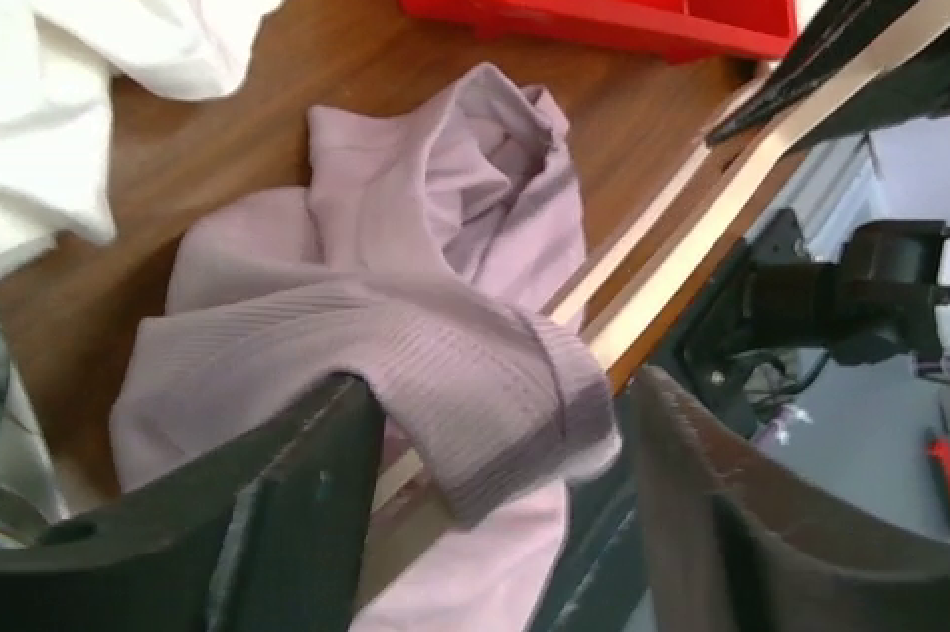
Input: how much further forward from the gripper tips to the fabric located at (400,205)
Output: about 13.0 cm
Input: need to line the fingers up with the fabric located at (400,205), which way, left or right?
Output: left
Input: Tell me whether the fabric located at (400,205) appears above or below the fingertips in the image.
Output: above
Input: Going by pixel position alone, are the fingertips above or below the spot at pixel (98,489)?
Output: above
